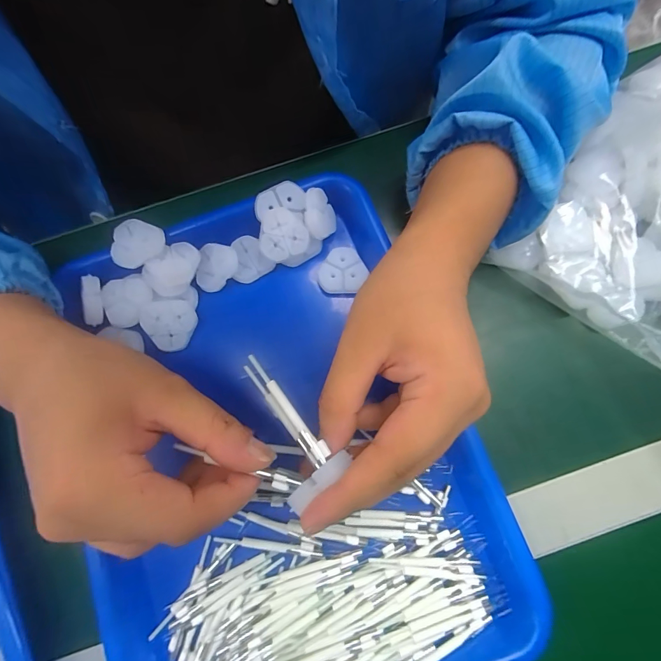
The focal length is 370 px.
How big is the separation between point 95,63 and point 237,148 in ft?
0.371

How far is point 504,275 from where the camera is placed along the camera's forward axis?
28.4cm

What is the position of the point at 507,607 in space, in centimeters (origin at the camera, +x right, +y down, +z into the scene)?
(10.7, 16.7, 22.1)

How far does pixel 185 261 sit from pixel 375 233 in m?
0.140

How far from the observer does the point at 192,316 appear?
0.879 feet

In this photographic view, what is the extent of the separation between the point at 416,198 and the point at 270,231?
0.357 ft

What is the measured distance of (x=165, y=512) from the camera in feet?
0.487

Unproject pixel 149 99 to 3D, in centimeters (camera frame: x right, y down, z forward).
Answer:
(-14.6, -18.6, 29.6)

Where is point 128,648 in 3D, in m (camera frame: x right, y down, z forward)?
(-0.119, 0.188, 0.217)

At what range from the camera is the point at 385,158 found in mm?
310

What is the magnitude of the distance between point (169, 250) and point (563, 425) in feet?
1.011

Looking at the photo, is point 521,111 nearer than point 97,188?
Yes

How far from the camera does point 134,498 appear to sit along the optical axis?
0.145 m

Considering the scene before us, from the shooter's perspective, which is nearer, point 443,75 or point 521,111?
point 521,111

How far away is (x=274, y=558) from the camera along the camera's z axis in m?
0.235

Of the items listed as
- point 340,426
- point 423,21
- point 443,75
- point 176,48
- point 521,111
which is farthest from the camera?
point 176,48

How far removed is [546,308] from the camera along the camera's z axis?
0.914 feet

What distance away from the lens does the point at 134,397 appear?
17.0cm

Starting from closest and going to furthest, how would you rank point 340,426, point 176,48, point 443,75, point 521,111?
point 340,426 → point 521,111 → point 443,75 → point 176,48

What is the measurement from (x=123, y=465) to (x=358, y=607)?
16.3 centimetres

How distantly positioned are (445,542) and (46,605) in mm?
270

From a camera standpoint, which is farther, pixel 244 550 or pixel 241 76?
pixel 241 76

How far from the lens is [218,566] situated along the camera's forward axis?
23.6 centimetres
